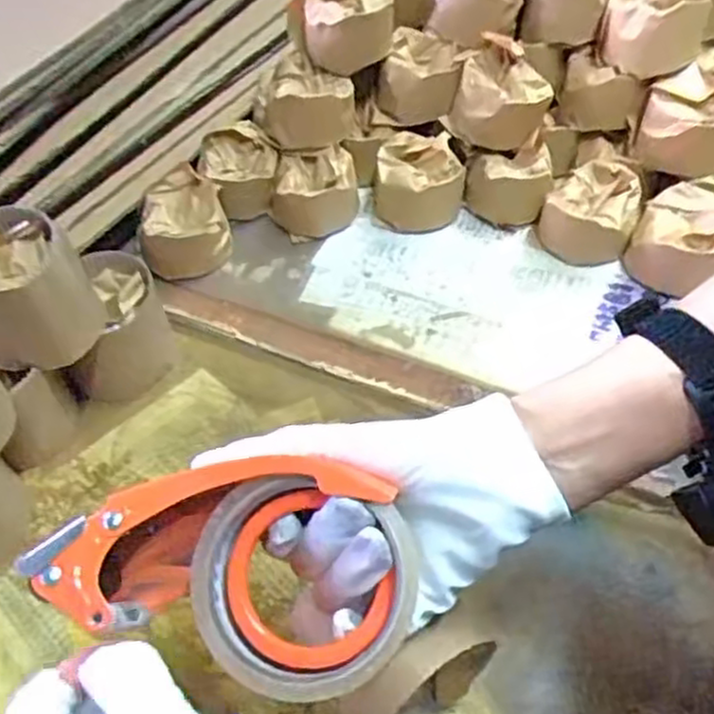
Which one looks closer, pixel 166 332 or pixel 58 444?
pixel 58 444

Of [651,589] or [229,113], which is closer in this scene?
[651,589]

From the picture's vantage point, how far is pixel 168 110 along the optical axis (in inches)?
26.71

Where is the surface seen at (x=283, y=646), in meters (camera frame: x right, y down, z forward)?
(-0.030, 0.119, 0.305)

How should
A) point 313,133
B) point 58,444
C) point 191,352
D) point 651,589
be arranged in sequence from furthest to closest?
1. point 313,133
2. point 191,352
3. point 58,444
4. point 651,589

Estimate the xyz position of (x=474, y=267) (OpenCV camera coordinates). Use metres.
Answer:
(0.100, -0.076, 0.626)

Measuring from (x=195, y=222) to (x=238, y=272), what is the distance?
2.23 inches

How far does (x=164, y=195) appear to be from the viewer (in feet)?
2.04

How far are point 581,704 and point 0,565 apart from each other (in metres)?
0.36

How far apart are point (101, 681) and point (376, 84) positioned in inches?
21.82

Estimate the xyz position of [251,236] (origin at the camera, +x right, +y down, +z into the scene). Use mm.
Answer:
(-93, -107, 655)

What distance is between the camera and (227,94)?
72.5 centimetres

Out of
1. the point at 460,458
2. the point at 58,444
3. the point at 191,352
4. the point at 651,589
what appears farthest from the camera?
the point at 191,352

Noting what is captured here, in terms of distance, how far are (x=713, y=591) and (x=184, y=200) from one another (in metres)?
0.48

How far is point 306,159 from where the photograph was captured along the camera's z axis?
66.0 cm

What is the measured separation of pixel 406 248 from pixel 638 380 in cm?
34.1

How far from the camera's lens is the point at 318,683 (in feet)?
0.94

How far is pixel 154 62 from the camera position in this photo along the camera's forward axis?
0.68 meters

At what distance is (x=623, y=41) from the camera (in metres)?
0.60

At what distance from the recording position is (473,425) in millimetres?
339

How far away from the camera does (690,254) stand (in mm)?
562

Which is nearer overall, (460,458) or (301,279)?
(460,458)

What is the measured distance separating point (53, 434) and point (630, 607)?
0.39 metres
